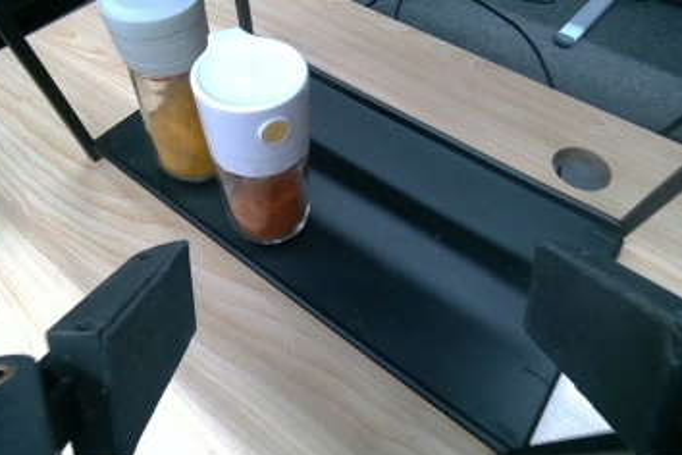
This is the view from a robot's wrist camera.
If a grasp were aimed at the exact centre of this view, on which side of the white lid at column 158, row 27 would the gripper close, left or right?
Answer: Right.
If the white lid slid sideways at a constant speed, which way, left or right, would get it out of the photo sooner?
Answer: Left.
